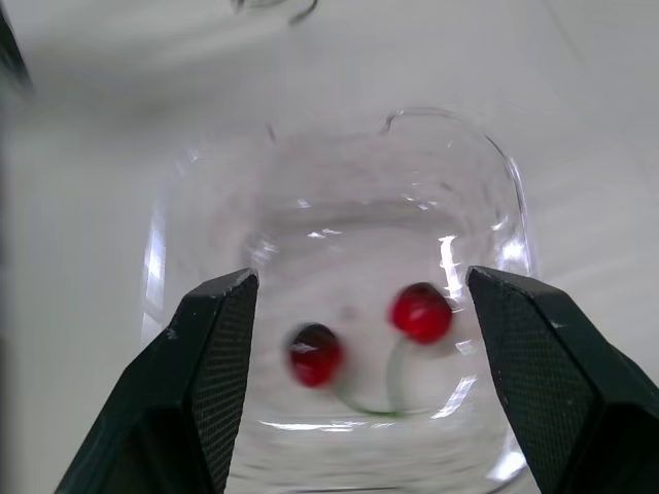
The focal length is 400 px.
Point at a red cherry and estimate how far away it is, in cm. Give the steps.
Pixel: (422, 314)
Endpoints: (400, 292), (443, 335)
Span in pixels = √((443 - 400)² + (335 - 292)²) = 61 px
Actual span ≈ 2.9 cm
Depth = focal length · actual span / span in pixels = 400 · 2.9 / 61 = 19.0 cm
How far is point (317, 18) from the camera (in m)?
0.282
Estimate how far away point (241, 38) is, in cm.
28.5
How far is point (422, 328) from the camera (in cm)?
19.4
